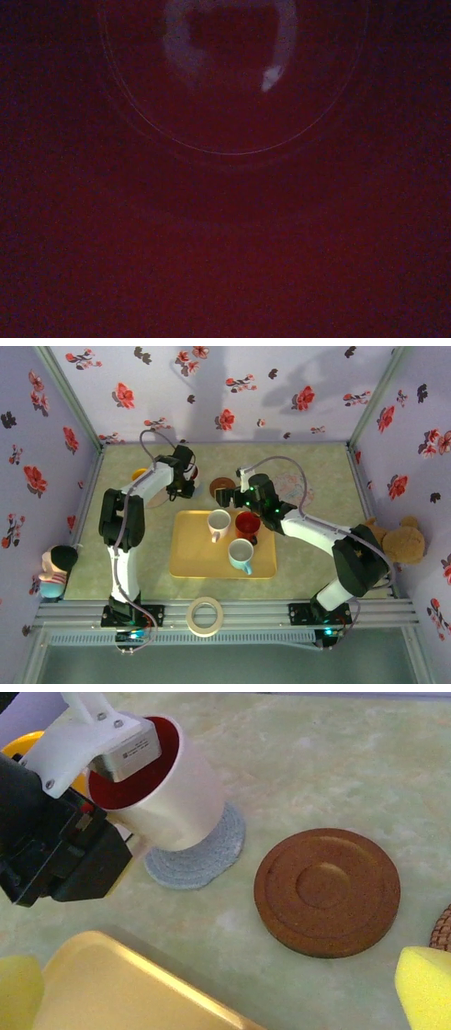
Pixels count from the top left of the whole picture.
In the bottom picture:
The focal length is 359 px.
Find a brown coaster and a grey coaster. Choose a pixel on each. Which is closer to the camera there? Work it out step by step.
Brown coaster: at (327, 890), depth ≈ 27.8 cm
Grey coaster: at (201, 860), depth ≈ 33.6 cm
Comparison: 27.8 < 33.6
Answer: brown coaster
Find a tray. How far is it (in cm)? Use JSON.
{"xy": [126, 984], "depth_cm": 28.4}
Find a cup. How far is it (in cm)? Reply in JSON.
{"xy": [177, 801], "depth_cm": 25.1}
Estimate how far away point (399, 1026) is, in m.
0.218
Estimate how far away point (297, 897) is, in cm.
28.1
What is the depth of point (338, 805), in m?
0.333
